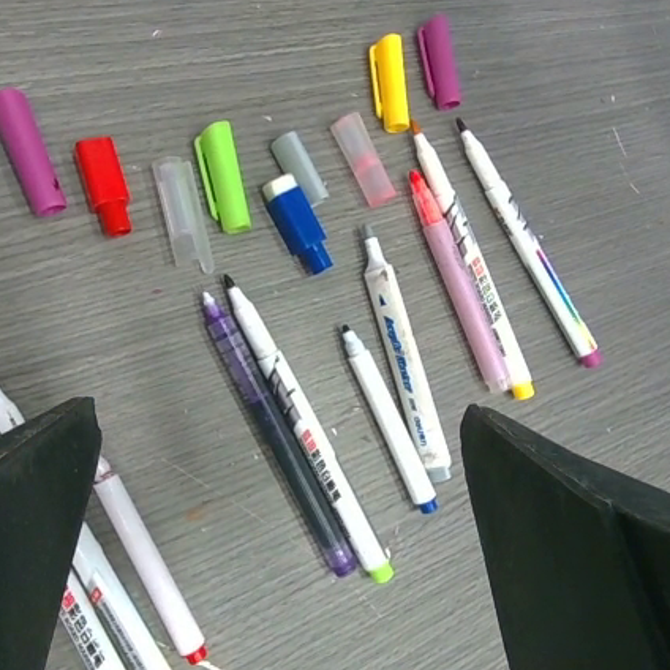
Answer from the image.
Input: What's the sideways correction so the jaws line up with the pen caps?
Output: left by 2.3 centimetres
Input: Along the gripper's forward direction, how far do the fingertips have left to the pen caps?
Output: 11.7 centimetres
